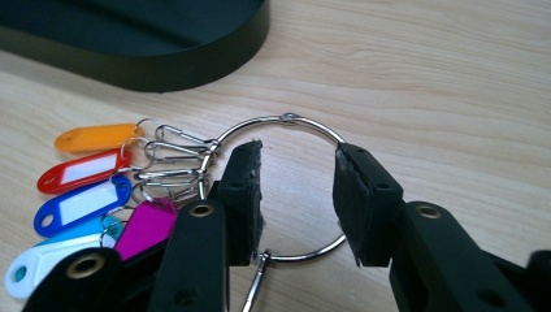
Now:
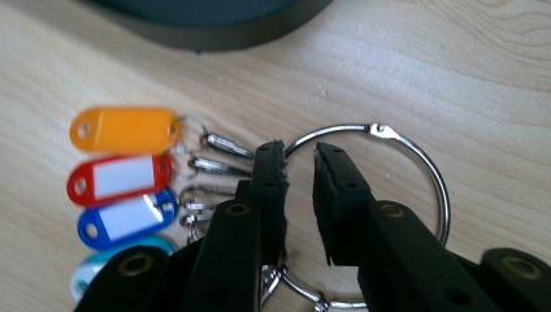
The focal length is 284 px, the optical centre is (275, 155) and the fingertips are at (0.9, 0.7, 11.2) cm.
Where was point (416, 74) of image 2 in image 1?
[309, 89]
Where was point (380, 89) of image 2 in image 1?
[287, 99]
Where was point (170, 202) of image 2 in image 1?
[126, 184]
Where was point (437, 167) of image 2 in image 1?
[343, 140]
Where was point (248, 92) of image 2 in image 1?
[195, 110]
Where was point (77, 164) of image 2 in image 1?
[51, 168]
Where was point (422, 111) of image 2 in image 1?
[320, 107]
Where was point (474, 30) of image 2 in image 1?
[340, 66]
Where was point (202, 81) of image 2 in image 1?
[162, 107]
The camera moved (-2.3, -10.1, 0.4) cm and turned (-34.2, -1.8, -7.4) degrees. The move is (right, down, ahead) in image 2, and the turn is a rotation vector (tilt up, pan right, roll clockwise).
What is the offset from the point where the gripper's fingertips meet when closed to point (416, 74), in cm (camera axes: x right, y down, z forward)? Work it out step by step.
Match in image 1: (309, 89)
Lens distortion: small
Without the rotation = (309, 89) rotated by (34.2, 1.8, 7.4) degrees = (361, -144)
Parallax in y = -144 - 74 = -218 px
Pixels from centre = -144 - 155 = -299 px
Depth = (focal length * move down - pixels from centre * move ahead) / parallax = (284 * (-10.1) - (-299) * 0.4) / (-218) = (-2868.4 - (-119.6)) / (-218) = -2748.8 / (-218) = 12.6 cm
Right of the camera = (x - centre x) * depth / focal length = (416 - 275) * 12.6 / 284 = 6.3 cm
Down from the camera = (y - centre y) * depth / focal length = (74 - 155) * 12.6 / 284 = -3.6 cm
From the fingertips = (right, down, depth) - fingertips = (6.3, -3.6, 12.6) - (0.9, 0.7, 11.2) = (5.4, -4.3, 1.4) cm
Between the fingers? no
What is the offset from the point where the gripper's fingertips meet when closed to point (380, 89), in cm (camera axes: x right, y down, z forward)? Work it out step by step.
Match in image 1: (287, 99)
Lens distortion: small
Without the rotation = (287, 99) rotated by (34.2, 1.8, 7.4) degrees = (327, -128)
Parallax in y = -128 - 89 = -217 px
Pixels from centre = -128 - 155 = -283 px
Depth = (focal length * move down - pixels from centre * move ahead) / parallax = (284 * (-10.1) - (-283) * 0.4) / (-217) = (-2868.4 - (-113.2)) / (-217) = -2755.2 / (-217) = 12.7 cm
Right of the camera = (x - centre x) * depth / focal length = (380 - 275) * 12.7 / 284 = 4.7 cm
Down from the camera = (y - centre y) * depth / focal length = (89 - 155) * 12.7 / 284 = -3.0 cm
From the fingertips = (right, down, depth) - fingertips = (4.7, -3.0, 12.7) - (0.9, 0.7, 11.2) = (3.8, -3.7, 1.5) cm
Between the fingers? no
